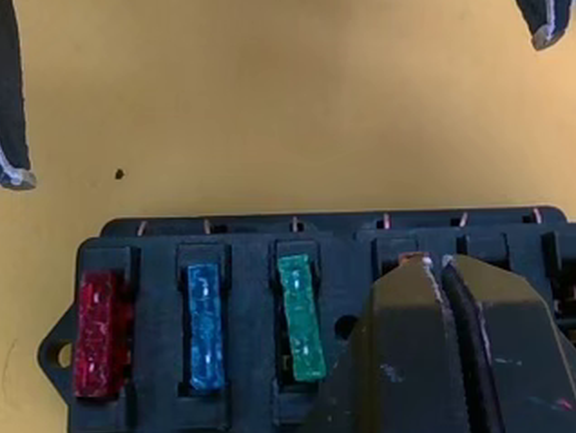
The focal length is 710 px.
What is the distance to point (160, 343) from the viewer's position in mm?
121

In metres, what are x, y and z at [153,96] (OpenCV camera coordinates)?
(-0.029, -0.025, 0.158)

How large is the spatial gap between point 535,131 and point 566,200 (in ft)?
0.056

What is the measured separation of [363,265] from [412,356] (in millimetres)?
54

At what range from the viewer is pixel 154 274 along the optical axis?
0.125m

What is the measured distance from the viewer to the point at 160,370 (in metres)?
0.120

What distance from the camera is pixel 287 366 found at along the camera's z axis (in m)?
0.119

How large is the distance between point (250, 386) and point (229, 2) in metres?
0.088

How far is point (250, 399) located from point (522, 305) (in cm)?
5.7

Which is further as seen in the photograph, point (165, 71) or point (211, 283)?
point (165, 71)

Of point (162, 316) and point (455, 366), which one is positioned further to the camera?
point (162, 316)

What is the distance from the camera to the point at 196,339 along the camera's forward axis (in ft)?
0.375

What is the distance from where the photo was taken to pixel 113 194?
0.500ft

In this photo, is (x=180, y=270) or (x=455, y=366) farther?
(x=180, y=270)

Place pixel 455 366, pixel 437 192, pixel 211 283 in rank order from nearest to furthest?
pixel 455 366 → pixel 211 283 → pixel 437 192

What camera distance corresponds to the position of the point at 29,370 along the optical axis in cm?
14.4

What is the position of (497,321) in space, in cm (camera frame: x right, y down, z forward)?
(2.2, 1.1, 7.3)

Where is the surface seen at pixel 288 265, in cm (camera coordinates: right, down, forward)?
(0.0, 0.8, 11.6)

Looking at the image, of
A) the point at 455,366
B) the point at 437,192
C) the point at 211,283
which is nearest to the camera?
the point at 455,366

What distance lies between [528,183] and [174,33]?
0.084 m

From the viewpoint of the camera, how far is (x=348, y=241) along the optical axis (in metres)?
0.124

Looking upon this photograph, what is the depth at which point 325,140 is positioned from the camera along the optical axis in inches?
6.09

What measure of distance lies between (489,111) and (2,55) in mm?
99
